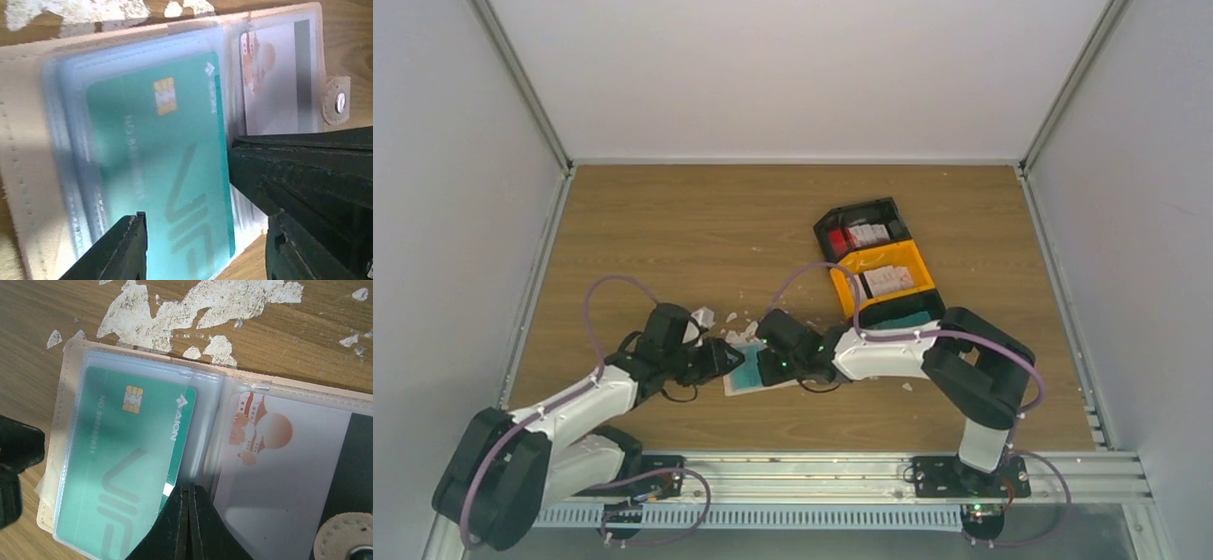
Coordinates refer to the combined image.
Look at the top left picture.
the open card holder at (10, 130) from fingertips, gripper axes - Left by 48mm, up by 27mm and forward by 9mm.
